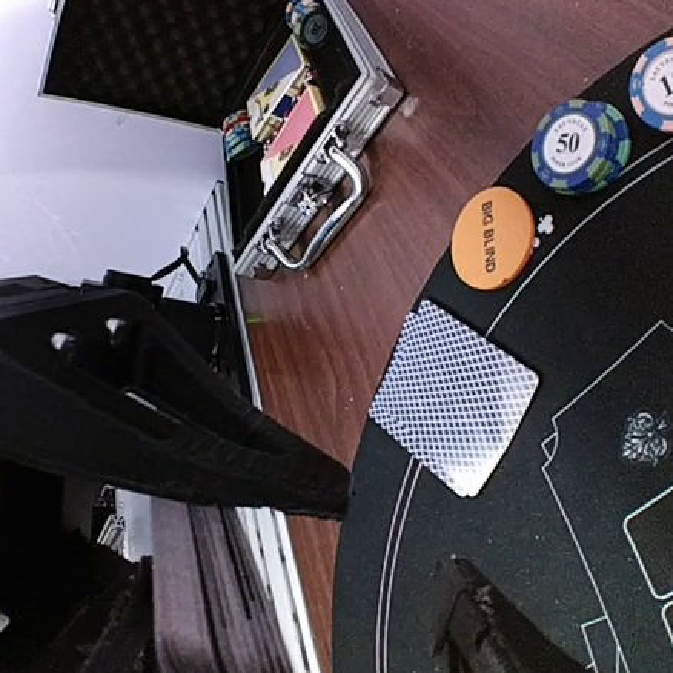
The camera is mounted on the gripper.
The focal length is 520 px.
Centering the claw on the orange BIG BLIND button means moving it 9 cm to the right and 3 cm up.
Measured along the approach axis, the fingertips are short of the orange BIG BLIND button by 16 cm.
